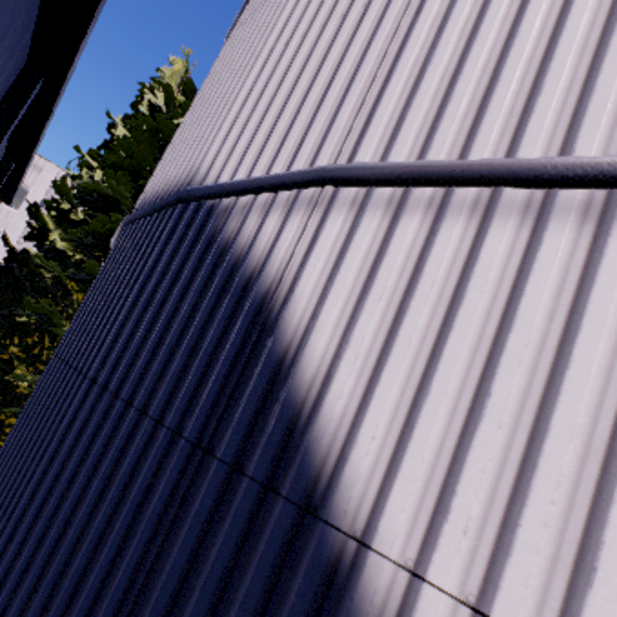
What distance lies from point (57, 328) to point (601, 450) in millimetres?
14289

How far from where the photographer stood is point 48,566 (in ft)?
9.30

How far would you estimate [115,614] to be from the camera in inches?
92.0

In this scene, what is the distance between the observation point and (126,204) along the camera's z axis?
53.2 feet

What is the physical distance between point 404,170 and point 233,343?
3.45 feet

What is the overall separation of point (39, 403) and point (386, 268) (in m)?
3.25

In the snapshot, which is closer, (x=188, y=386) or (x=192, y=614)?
(x=192, y=614)

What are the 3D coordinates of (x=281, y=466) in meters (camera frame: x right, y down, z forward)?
(-0.12, 0.56, 2.20)

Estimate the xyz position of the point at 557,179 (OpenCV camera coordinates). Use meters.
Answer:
(0.81, -0.44, 2.06)

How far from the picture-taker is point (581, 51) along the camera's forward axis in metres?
2.26

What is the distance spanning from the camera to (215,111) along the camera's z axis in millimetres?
4379

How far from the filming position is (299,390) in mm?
2300

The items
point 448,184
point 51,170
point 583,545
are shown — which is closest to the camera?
point 583,545

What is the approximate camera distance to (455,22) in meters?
2.72

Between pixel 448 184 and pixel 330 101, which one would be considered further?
pixel 330 101

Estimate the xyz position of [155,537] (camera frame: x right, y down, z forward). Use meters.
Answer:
(-0.63, 0.92, 2.39)

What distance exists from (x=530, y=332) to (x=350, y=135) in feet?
4.39

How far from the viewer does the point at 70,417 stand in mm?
3456

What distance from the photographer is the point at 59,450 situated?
335 cm

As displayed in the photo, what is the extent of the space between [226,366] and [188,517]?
632 mm

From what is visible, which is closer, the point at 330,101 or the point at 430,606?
the point at 430,606

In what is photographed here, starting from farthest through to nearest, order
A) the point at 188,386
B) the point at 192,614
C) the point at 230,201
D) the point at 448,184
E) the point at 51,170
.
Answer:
1. the point at 51,170
2. the point at 230,201
3. the point at 188,386
4. the point at 448,184
5. the point at 192,614

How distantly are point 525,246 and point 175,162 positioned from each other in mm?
3346
